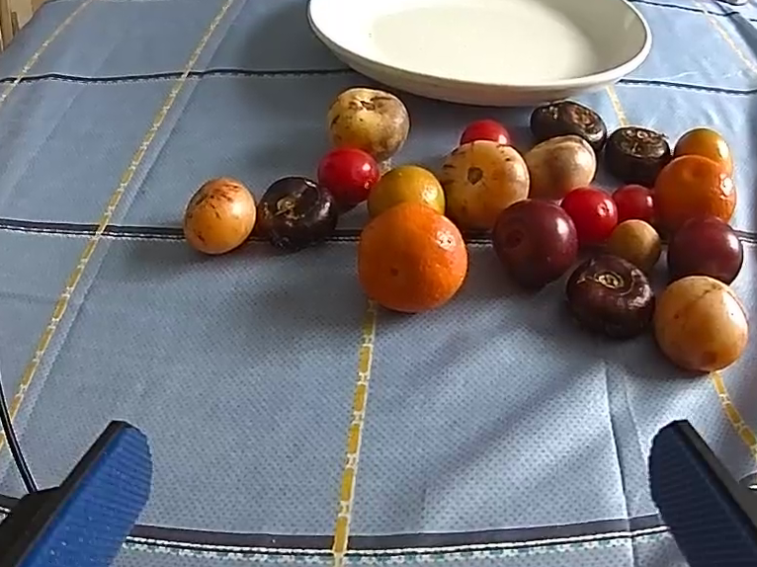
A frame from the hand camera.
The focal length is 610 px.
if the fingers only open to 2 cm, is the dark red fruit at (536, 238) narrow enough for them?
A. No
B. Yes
A. No
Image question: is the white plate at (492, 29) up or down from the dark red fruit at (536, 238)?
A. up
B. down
A. up
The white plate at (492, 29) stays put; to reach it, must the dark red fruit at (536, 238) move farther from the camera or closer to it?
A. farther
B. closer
A. farther
